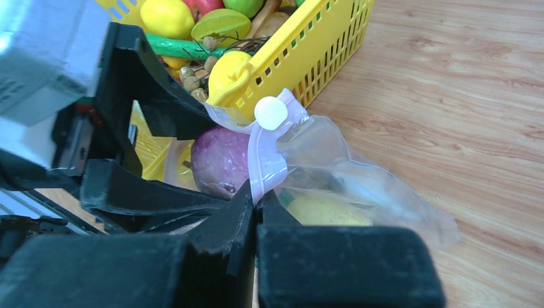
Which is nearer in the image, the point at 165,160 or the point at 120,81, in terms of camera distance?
the point at 120,81

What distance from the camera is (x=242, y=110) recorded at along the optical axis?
0.999ft

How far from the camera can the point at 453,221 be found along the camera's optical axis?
1.275 feet

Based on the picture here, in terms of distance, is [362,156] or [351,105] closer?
[362,156]

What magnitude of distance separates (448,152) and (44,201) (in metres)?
0.79

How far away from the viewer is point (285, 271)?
0.101 feet

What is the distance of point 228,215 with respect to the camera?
9.6 cm

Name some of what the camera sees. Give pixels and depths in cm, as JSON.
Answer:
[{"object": "zipper strip", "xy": [265, 163], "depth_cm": 12.7}, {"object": "white slider knob", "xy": [272, 113], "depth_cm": 13.8}]

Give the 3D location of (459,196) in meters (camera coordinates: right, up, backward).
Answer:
(0.278, -0.064, -0.399)

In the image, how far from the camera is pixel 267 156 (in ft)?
0.43

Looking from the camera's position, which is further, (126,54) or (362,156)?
(362,156)

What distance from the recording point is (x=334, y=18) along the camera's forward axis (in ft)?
1.15

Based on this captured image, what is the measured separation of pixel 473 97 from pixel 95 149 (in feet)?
1.72

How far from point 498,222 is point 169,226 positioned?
0.43 m

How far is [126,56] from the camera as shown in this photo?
15.5 centimetres

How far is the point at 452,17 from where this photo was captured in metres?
0.50

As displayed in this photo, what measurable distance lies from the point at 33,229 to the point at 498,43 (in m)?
0.84

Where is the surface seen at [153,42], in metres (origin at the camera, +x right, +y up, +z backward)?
(-0.182, 0.173, -0.430)
